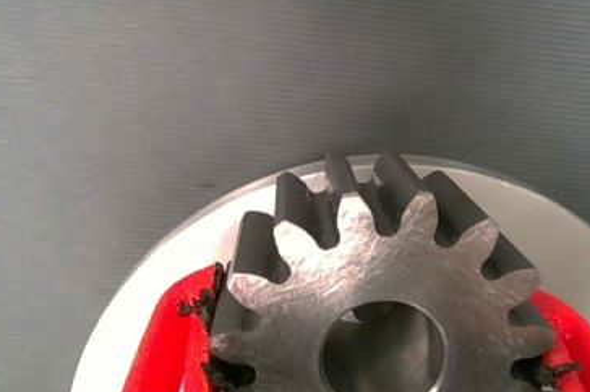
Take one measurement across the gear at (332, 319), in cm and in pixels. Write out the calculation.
True span: about 3.6 cm
Edges: (226, 291), (511, 368)
Apparent span = sqrt((511 - 226)^2 + (368 - 291)^2) = 295 px
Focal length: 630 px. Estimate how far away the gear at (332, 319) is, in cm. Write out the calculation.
Depth = focal length * true span / apparent span = 630 * 3.6 / 295 = 7.7 cm
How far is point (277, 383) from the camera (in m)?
0.076
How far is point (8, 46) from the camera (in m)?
0.119
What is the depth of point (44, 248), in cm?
13.0
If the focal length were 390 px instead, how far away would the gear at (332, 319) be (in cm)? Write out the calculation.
Depth = focal length * true span / apparent span = 390 * 3.6 / 295 = 4.8 cm
